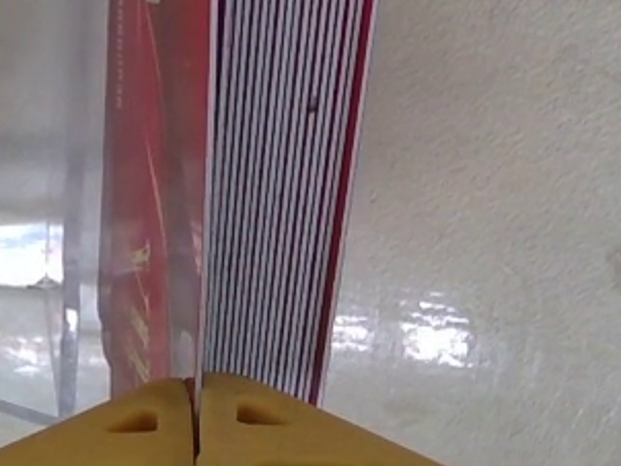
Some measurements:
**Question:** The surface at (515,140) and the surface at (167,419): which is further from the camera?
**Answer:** The surface at (515,140) sits farther back.

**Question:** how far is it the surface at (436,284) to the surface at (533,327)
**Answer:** Straight line: 24 mm.

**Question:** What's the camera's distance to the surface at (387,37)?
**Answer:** 168 mm.

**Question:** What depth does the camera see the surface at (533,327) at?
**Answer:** Estimated at 193 mm.

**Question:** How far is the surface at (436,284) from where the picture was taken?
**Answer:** It's about 190 mm away.

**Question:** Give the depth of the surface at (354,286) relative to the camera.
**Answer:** 190 mm, roughly.

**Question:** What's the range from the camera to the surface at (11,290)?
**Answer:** Around 191 mm.

